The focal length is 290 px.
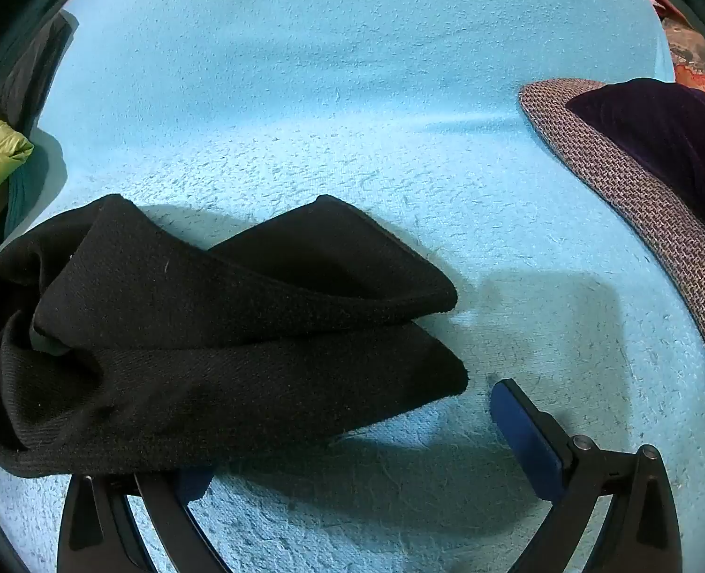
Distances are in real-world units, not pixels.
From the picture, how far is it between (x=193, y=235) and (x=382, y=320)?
145 millimetres

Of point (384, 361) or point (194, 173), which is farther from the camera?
point (194, 173)

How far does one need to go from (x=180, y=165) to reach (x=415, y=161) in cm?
24.6

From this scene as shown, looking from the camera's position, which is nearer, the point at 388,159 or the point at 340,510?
the point at 340,510

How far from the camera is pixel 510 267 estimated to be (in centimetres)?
15.1

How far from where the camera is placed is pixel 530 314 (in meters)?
0.13

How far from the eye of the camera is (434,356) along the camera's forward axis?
0.11 metres

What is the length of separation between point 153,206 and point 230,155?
0.09 metres

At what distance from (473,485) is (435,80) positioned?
0.37 metres

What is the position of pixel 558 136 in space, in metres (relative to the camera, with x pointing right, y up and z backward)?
(0.235, 0.177, -0.237)

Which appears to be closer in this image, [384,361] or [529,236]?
[384,361]

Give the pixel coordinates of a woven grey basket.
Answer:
[643,210]

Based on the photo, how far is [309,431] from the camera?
0.07 m

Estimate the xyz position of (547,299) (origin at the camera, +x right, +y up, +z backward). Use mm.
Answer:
(109, -7, -136)

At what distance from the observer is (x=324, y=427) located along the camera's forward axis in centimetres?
7.7

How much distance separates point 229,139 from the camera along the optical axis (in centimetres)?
29.1

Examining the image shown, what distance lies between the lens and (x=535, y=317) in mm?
129

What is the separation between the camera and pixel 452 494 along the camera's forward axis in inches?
3.24
